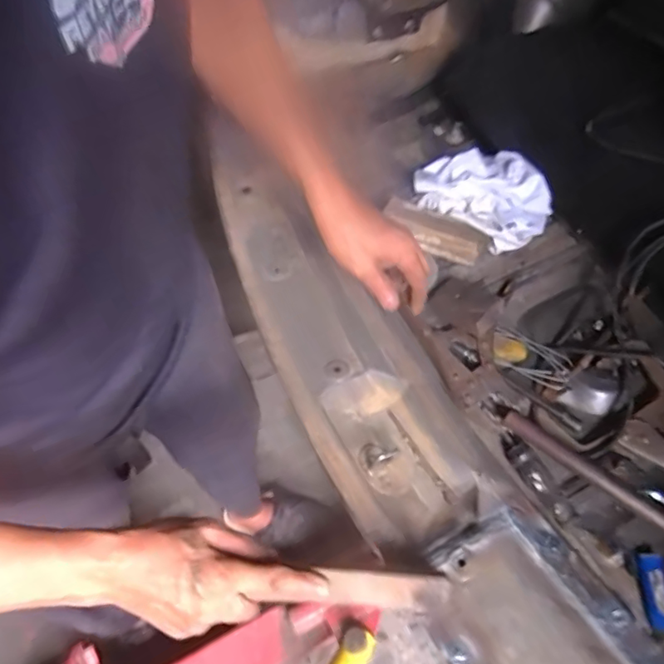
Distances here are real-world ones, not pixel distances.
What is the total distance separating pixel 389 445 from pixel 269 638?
595 mm

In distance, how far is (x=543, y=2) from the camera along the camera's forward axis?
0.922m

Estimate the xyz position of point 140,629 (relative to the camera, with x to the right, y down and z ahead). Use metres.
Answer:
(-0.378, 0.591, 1.068)

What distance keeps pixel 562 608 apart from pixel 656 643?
0.087m

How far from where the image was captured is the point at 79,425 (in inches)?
19.52

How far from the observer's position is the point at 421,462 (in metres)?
0.592

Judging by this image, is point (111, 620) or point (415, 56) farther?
point (415, 56)

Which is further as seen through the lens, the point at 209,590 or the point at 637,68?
the point at 637,68

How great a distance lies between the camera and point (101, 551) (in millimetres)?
406

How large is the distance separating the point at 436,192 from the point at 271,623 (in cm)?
81.7

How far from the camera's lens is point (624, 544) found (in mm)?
519

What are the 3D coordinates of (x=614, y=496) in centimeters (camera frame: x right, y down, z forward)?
(29.1, 17.0, 52.5)

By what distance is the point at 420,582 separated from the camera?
17.56 inches

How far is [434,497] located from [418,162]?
0.543m

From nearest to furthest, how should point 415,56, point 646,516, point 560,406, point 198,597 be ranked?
point 198,597
point 646,516
point 560,406
point 415,56

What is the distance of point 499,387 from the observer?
601 mm

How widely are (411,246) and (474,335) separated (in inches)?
6.13

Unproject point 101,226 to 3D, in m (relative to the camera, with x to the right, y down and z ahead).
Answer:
(-0.133, -0.061, 0.330)

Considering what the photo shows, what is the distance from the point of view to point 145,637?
1.058 meters

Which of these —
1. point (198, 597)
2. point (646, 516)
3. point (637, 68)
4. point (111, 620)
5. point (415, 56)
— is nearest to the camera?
point (198, 597)

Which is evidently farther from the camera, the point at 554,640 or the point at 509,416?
the point at 509,416

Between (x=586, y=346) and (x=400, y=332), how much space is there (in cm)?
22.5

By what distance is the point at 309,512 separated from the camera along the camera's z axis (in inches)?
48.34
